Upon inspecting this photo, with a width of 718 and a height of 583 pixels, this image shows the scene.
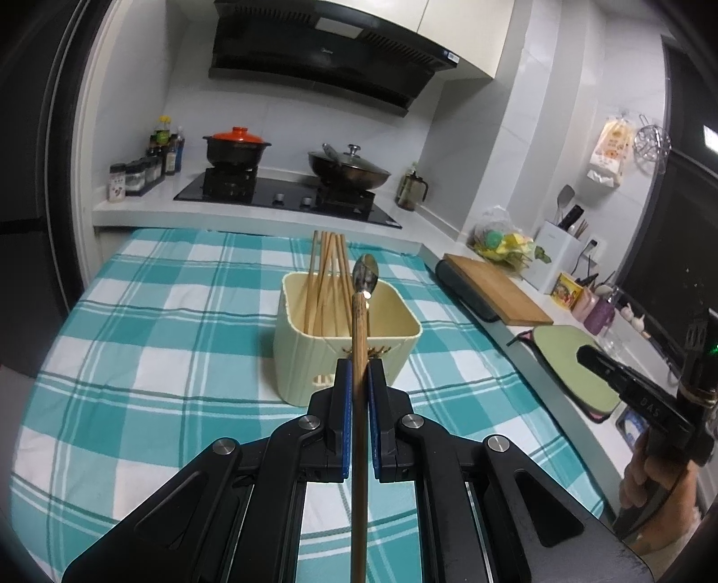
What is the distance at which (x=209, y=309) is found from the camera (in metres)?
0.420

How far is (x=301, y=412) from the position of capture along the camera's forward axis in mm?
320

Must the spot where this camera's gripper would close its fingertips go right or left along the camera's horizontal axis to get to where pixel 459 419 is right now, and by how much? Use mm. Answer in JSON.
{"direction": "right", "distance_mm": 156}

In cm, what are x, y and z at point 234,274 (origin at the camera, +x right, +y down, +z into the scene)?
(-24.7, -4.6, 52.2)

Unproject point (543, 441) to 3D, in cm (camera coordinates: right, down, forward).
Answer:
(32.7, 25.2, 35.5)

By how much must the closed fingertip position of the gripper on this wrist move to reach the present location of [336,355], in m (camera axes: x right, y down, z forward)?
(-0.021, 0.027, 0.155)

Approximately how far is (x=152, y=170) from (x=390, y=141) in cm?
103.8

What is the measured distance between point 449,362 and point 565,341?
0.346 m

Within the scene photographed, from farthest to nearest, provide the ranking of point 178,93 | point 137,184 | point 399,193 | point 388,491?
point 399,193, point 178,93, point 137,184, point 388,491

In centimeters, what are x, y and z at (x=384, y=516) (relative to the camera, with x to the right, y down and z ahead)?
(3.0, 23.5, 22.8)

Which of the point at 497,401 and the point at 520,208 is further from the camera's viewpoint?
the point at 520,208

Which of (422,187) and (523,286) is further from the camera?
(422,187)

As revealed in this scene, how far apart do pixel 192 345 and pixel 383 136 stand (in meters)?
1.215

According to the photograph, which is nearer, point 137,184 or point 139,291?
point 139,291

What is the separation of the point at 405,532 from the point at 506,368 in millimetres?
406

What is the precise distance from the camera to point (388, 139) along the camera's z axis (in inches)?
45.97

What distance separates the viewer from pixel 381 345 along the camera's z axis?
0.975ft

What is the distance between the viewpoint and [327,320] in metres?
0.367

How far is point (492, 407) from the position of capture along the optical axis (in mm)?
406

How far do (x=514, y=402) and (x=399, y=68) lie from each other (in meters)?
1.176

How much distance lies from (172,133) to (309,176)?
0.670m

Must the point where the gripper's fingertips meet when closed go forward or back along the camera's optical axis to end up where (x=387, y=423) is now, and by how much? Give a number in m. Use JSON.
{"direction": "back", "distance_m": 0.056}

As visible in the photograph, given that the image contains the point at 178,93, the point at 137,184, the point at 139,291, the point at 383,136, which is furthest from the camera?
the point at 383,136

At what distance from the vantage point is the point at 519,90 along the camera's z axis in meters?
0.688

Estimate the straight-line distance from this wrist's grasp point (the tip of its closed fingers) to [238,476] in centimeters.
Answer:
8.1

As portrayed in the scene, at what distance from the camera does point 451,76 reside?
934 mm

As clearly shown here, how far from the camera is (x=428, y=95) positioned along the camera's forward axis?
107.3 cm
